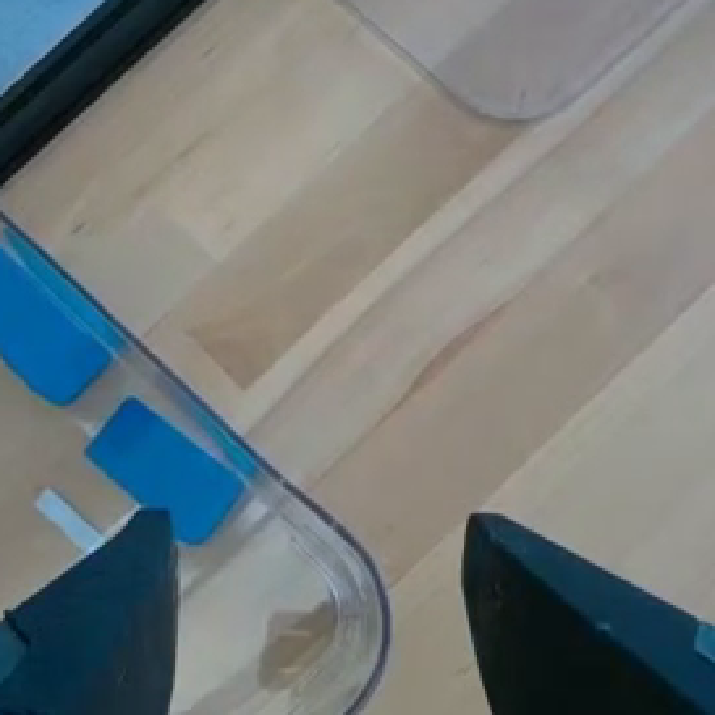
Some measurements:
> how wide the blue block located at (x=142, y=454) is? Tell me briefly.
About 3.0 centimeters, judging by the image.
